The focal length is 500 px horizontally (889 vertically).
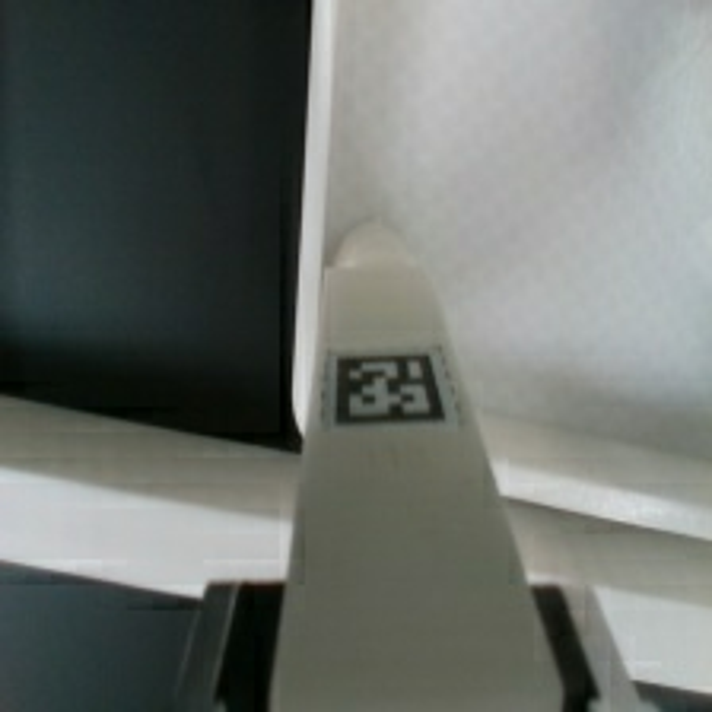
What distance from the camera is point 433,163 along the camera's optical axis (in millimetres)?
177

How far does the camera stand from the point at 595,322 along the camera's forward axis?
0.617 ft

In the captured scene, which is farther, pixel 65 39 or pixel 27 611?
pixel 27 611

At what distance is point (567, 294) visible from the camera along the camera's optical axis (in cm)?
18.6

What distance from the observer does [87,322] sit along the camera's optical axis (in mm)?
186

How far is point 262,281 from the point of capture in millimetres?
184

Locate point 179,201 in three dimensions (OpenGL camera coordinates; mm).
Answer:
(-64, 30, -178)

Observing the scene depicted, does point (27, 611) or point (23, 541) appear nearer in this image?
point (23, 541)

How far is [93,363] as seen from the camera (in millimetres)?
188

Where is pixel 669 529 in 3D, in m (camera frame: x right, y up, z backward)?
(0.116, -0.038, -0.190)

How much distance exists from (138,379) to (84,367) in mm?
20

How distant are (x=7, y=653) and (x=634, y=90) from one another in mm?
274

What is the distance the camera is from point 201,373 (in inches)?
7.47

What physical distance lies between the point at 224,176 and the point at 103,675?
0.433ft

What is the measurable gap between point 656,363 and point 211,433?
0.559 feet

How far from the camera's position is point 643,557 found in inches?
7.30

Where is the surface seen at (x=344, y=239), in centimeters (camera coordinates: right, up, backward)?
(-0.6, 2.2, -17.9)

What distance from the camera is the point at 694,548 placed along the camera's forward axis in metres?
0.190

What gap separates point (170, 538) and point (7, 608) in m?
0.093

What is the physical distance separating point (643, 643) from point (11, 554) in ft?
0.727
